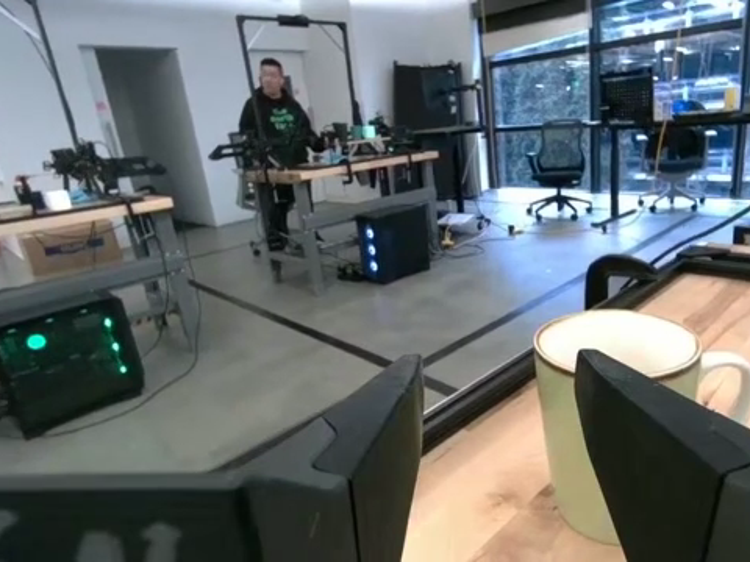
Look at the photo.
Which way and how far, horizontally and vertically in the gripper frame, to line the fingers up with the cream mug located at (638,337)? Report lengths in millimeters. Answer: Right: 99 mm, then down: 75 mm.
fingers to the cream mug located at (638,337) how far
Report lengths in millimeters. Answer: Approx. 212 mm.
